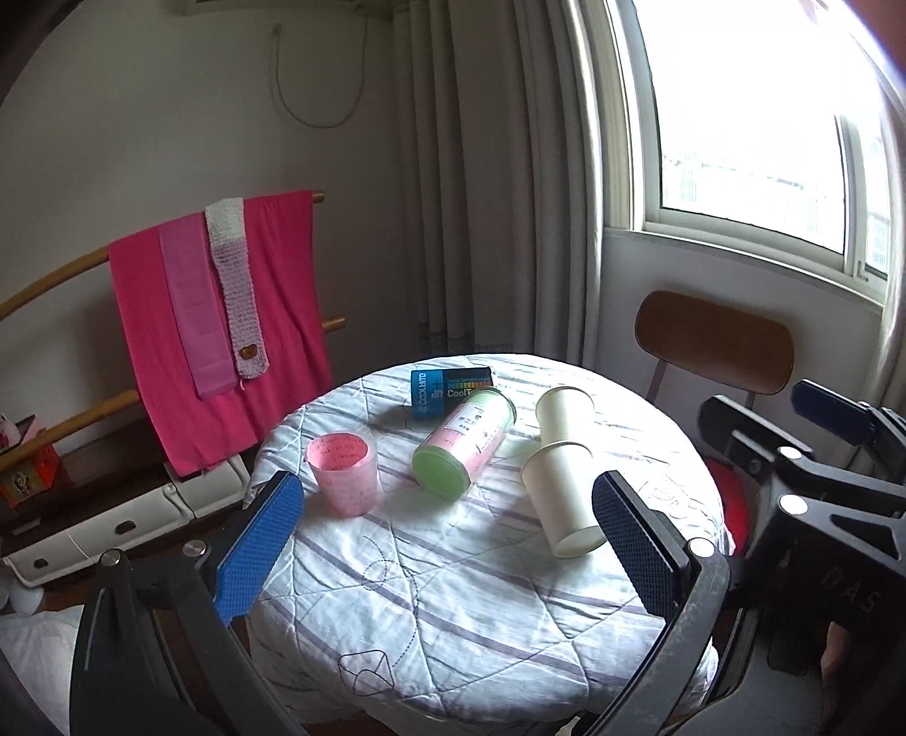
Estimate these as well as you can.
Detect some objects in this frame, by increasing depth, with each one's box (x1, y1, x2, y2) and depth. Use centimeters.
white paper cup: [522, 442, 606, 558]; 27.2 cm
green and pink canister: [411, 387, 516, 501]; 31.3 cm
pink cup: [305, 433, 379, 517]; 35.5 cm
white paper cup: [536, 386, 595, 446]; 36.0 cm
blue box: [411, 367, 493, 418]; 44.4 cm
brown wooden chair: [635, 290, 794, 408]; 66.7 cm
pink towel: [157, 213, 238, 400]; 84.4 cm
gray curtain: [394, 0, 602, 366]; 90.7 cm
pink towel: [109, 192, 332, 477]; 91.0 cm

